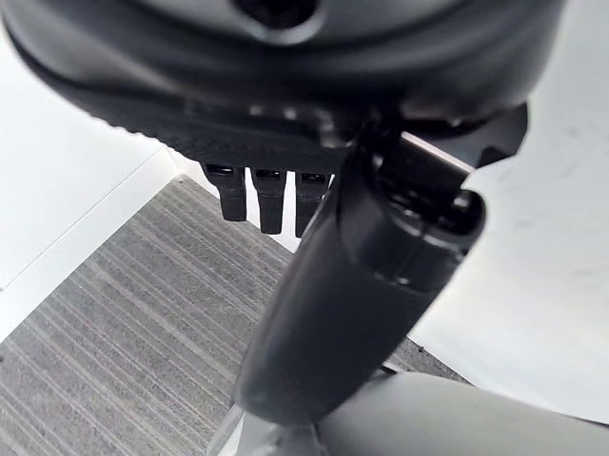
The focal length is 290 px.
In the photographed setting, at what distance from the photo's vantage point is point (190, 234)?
686mm

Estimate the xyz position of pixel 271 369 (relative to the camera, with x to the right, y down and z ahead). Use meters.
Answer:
(-0.012, 0.034, 0.074)

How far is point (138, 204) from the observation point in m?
0.671

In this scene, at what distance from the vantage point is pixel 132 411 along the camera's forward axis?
57.2 centimetres

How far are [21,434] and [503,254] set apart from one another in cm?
87.1

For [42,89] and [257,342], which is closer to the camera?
[257,342]

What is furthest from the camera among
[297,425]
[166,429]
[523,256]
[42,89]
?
[166,429]

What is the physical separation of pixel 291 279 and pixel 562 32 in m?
0.117

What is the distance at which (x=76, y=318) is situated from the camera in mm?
617

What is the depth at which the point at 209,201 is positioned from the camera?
2.343ft

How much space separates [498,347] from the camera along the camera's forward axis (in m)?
0.329

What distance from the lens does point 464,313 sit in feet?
1.010

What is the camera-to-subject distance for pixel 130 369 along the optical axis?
0.595m

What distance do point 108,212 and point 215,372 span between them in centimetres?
41.1

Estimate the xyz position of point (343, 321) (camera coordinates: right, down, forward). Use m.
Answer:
(0.006, 0.019, 0.064)

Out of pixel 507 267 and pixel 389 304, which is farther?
pixel 507 267

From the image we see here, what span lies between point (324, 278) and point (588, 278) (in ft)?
0.628

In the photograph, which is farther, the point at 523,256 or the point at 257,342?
the point at 523,256

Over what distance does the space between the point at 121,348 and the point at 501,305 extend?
698 millimetres

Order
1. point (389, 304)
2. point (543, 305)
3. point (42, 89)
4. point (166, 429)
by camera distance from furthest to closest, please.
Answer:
point (166, 429)
point (42, 89)
point (543, 305)
point (389, 304)

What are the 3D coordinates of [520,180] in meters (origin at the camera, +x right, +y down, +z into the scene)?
(0.101, -0.029, 0.144)

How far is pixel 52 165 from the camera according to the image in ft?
1.515
